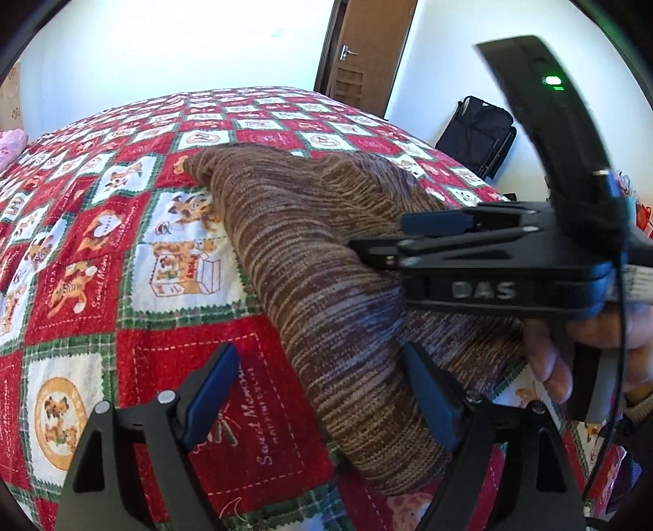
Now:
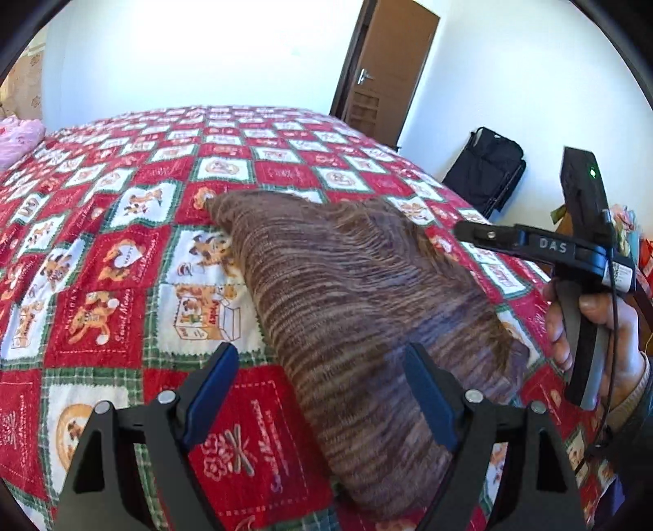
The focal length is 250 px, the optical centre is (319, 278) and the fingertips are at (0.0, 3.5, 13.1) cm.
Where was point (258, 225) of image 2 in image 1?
[240, 165]
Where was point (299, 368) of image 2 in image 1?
[286, 304]
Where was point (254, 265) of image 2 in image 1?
[235, 203]
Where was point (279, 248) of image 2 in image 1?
[262, 184]
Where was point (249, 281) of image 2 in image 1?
[229, 221]
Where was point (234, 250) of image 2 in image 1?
[214, 200]
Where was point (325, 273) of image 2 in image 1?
[311, 213]
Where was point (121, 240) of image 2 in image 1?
[101, 212]
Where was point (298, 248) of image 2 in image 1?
[282, 188]
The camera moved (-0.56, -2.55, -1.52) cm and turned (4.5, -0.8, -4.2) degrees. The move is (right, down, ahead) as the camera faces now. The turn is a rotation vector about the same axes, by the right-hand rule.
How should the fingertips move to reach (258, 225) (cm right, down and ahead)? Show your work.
In image 1: (240, 165)
Lens distortion: too large to triangulate
Estimated depth ~ 19.0 cm
Right of the camera ~ -4.8 cm
Down from the camera ~ -4.2 cm
Offset = (right, down, depth) - fingertips = (-4.8, -4.2, 19.0) - (0.0, 3.5, 13.1) = (-4.8, -7.7, 5.9) cm
Between the fingers? no
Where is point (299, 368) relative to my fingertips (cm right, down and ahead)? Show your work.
In image 1: (286, 304)
Lens distortion: too large to triangulate
Estimated depth ~ 12.1 cm
Right of the camera ~ -1.0 cm
Down from the camera ~ 4.6 cm
Offset = (right, down, depth) - fingertips = (-1.0, 4.6, 12.1) - (0.0, 3.5, 13.1) = (-1.0, 1.1, -1.0) cm
Between the fingers? yes
